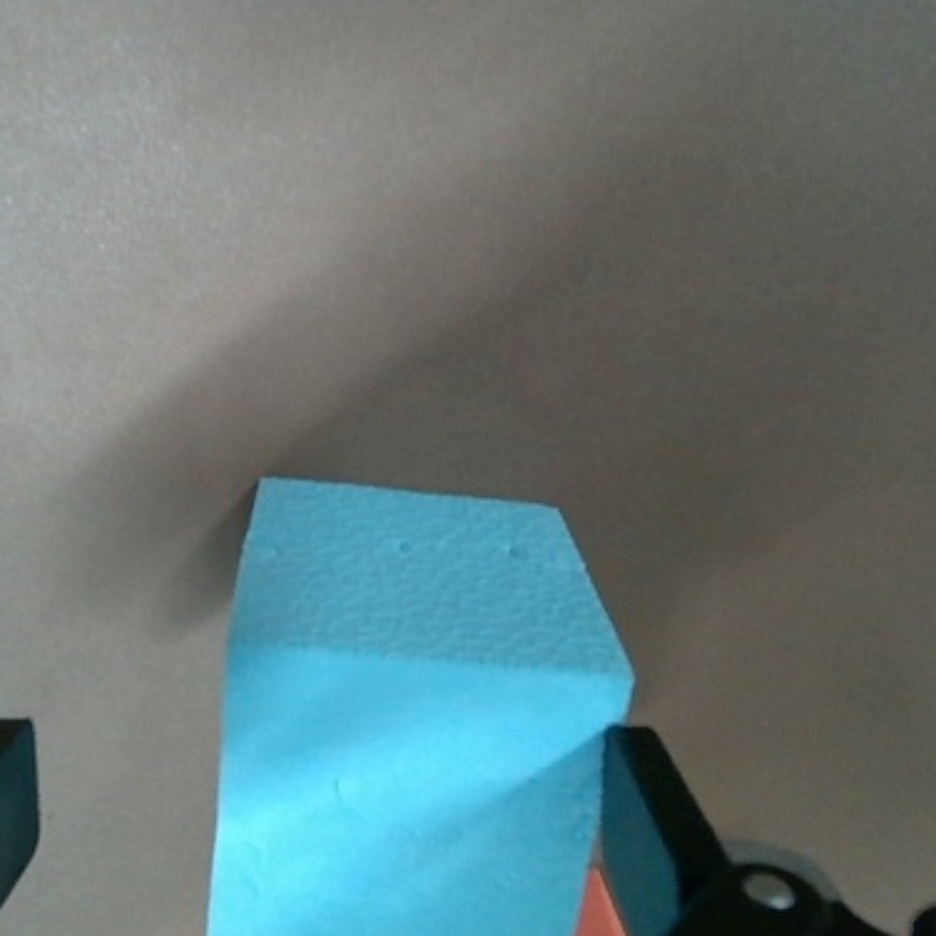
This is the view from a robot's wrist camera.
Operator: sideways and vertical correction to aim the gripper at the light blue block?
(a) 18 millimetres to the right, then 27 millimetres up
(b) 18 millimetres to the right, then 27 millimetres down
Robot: a
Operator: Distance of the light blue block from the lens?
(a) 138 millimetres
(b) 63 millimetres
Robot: a
